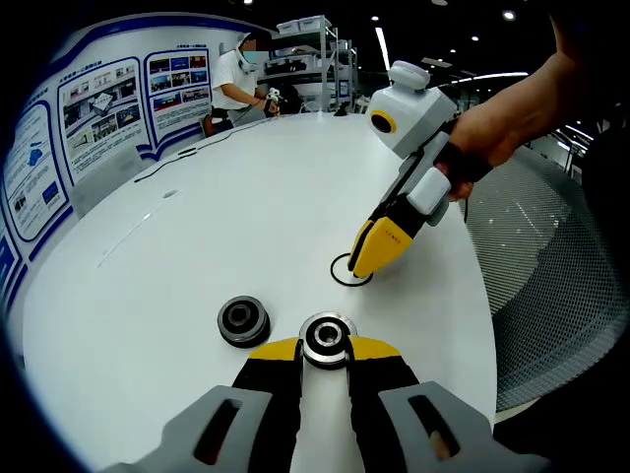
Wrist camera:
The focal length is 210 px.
Of point (471, 319) and point (190, 143), nearest the camera position is point (471, 319).
Seen from the camera, point (270, 195) lies at a depth of 341 millimetres.
Point (201, 117) has a depth from the camera of 1980 millimetres.
The actual distance between point (190, 143) and point (487, 337) is close to 2889 millimetres.
With point (487, 337) set to zero depth, point (421, 262) sits at 80 millimetres.
Measured from the camera, point (208, 112) is 2039 millimetres away.
distance from point (421, 262) to point (201, 117) is roughly 2873 millimetres
